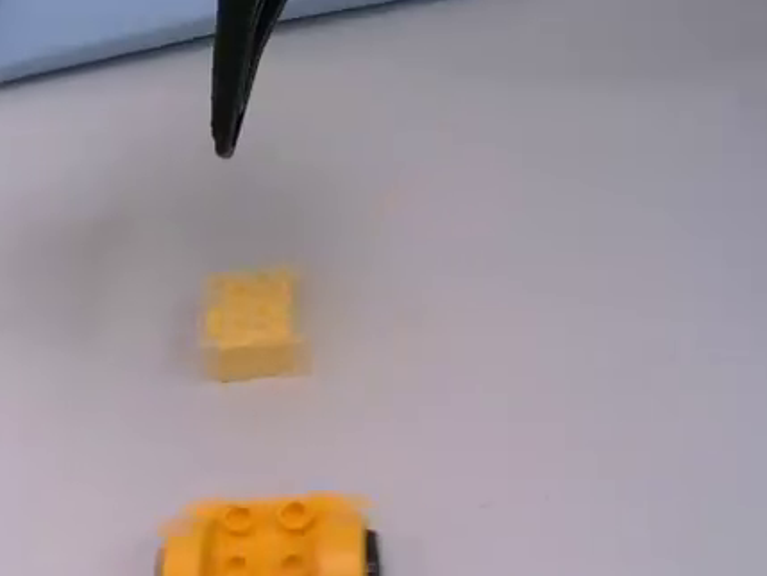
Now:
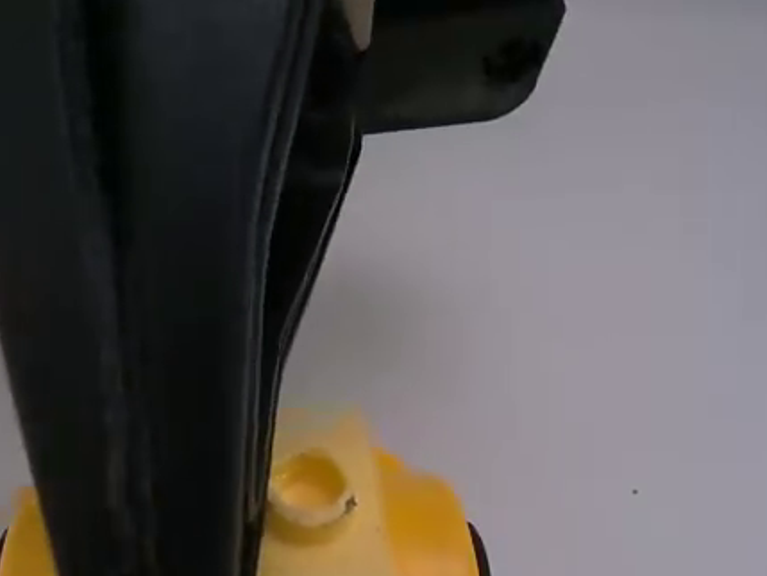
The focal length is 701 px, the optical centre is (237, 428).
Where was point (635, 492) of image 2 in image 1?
[509, 504]
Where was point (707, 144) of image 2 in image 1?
[639, 223]
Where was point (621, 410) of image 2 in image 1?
[513, 451]
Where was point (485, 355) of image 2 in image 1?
[435, 416]
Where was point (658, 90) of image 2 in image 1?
[615, 171]
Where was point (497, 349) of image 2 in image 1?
[443, 412]
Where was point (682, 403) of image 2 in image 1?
[555, 444]
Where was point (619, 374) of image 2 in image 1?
[519, 425]
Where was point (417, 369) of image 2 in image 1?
[391, 429]
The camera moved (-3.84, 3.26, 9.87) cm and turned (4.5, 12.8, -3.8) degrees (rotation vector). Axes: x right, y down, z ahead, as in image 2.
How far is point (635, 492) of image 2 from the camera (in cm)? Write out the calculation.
Same point in image 1: (509, 504)
Lens distortion: small
Without the rotation = (509, 504) rotated by (-4.5, -12.8, 3.8) degrees = (336, 567)
Parallax in x = 336 - 635 = -299 px
Pixels from centre = 336 - 237 = 99 px
Depth = (focal length × move right - pixels from centre × move ahead) / parallax = (701 × (-3.84) - 99 × 9.87) / (-299) = (-2691.84 - 977.13) / (-299) = -3668.97 / (-299) = 12.3 cm
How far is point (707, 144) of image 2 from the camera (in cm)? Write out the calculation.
Same point in image 1: (639, 223)
Lens distortion: small
Without the rotation = (639, 223) rotated by (-4.5, -12.8, 3.8) degrees = (456, 317)
Parallax in x = 456 - 707 = -251 px
Pixels from centre = 456 - 237 = 219 px
Depth = (focal length × move right - pixels from centre × move ahead) / parallax = (701 × (-3.84) - 219 × 9.87) / (-251) = (-2691.84 - 2161.53) / (-251) = -4853.37 / (-251) = 19.3 cm
